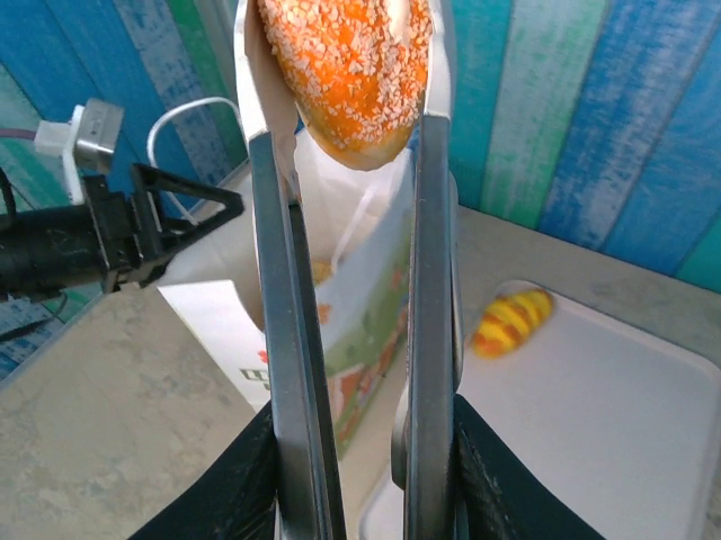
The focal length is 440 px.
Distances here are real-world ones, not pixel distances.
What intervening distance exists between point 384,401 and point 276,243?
461 millimetres

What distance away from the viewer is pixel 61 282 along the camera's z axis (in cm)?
28.9

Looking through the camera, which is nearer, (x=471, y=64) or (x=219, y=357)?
(x=219, y=357)

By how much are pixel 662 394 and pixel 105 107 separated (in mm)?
611

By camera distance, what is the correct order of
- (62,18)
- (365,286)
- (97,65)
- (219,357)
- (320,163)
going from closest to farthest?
(365,286) < (219,357) < (320,163) < (62,18) < (97,65)

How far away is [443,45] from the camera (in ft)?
0.377

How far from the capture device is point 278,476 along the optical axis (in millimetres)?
75

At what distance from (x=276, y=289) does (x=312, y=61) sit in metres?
0.083

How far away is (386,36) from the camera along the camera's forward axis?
0.129 metres

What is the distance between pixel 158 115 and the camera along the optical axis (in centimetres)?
69.6

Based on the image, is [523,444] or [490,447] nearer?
[490,447]

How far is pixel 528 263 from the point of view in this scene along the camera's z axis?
622mm

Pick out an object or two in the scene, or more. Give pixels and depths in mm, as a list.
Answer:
- small yellow striped croissant (512, 320): 525 mm

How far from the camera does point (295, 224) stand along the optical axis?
0.101 metres

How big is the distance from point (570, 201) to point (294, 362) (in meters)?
0.620

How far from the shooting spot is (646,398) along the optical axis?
489mm

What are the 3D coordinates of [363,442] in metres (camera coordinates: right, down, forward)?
(0.003, 0.197, 0.494)

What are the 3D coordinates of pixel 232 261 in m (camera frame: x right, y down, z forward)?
(-0.107, -0.005, 0.368)
